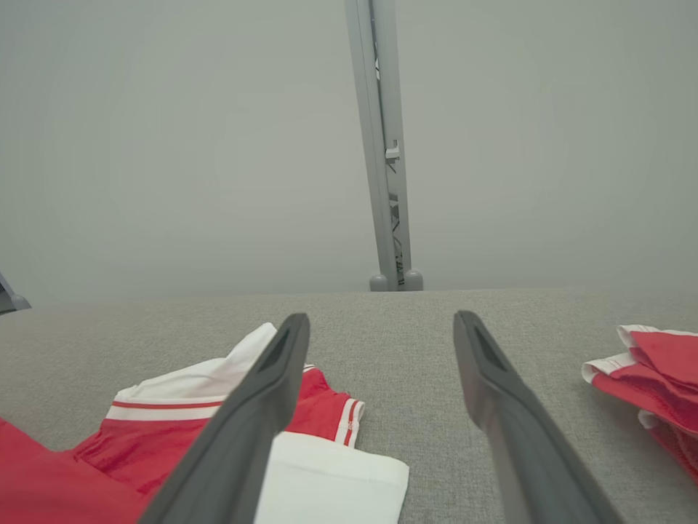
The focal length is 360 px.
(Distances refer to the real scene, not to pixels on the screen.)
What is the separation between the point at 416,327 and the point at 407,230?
377mm

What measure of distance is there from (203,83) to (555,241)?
0.694 m

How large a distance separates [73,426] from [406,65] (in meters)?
0.626

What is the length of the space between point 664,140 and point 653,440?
55.7 centimetres

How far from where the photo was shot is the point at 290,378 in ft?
0.278

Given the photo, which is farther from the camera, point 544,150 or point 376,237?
point 376,237

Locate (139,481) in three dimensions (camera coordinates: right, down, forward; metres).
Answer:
(-0.141, 0.147, 0.237)

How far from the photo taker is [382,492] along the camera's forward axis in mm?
205

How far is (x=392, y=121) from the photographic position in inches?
24.93

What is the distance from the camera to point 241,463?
0.062 metres

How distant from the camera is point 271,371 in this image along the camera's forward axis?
8.3 centimetres

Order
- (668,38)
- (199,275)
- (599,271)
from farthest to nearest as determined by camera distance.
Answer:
1. (199,275)
2. (599,271)
3. (668,38)

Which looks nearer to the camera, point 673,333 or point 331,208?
point 673,333

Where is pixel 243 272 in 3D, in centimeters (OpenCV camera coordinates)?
(-23.6, 2.5, 82.2)

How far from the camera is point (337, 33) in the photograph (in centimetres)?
58.5

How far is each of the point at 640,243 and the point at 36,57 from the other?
3.780 ft

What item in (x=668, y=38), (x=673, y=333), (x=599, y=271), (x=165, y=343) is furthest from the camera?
(x=599, y=271)

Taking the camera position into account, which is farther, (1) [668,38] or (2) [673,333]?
(1) [668,38]

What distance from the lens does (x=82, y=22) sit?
0.649 m

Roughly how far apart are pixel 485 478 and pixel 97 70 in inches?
33.63

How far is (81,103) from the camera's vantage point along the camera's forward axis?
715 mm

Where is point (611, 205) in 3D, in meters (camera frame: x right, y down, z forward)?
(0.465, -0.102, 0.610)

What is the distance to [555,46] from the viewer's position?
1.749 feet
